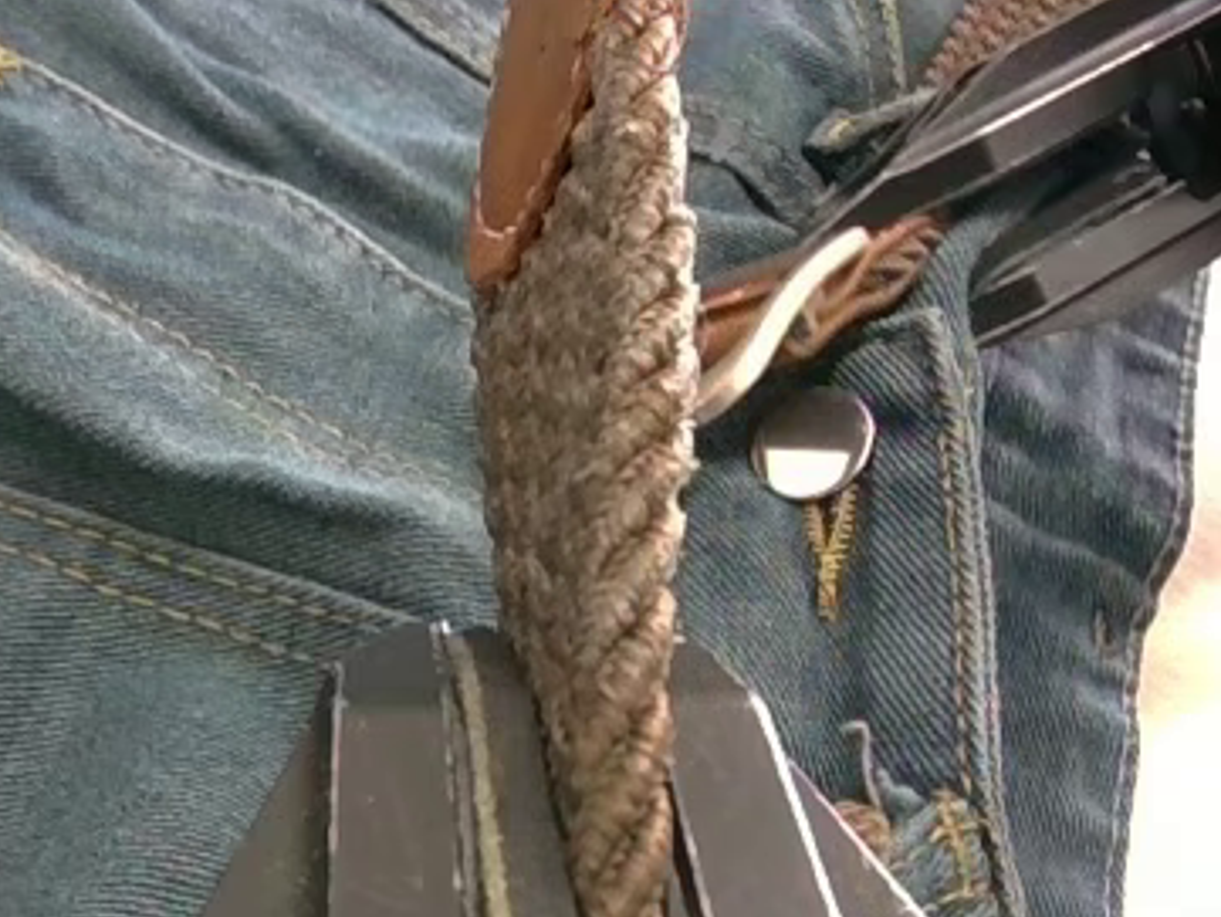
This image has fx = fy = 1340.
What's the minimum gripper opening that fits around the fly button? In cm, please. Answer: 1.8 centimetres
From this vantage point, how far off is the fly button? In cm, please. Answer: 20.2 centimetres
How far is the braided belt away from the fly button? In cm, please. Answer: 14.3 centimetres
